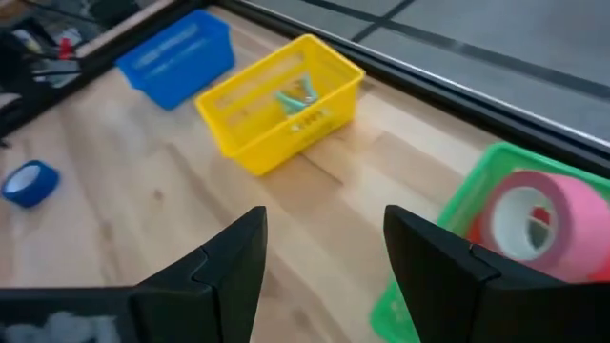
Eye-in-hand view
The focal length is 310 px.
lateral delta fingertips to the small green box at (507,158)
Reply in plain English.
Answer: Looks like 128 mm to the right.
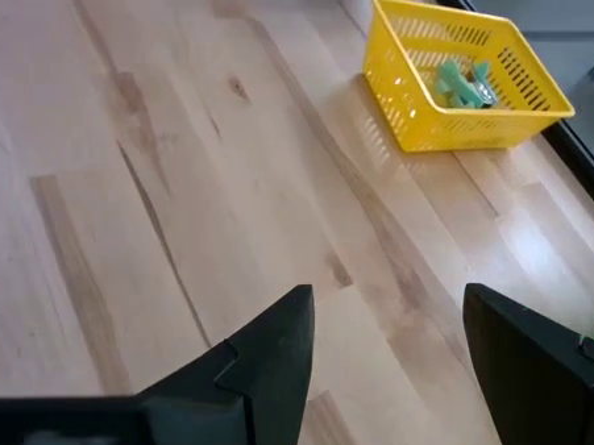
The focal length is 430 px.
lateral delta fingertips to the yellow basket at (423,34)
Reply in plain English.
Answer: Looks like 43 mm to the right.
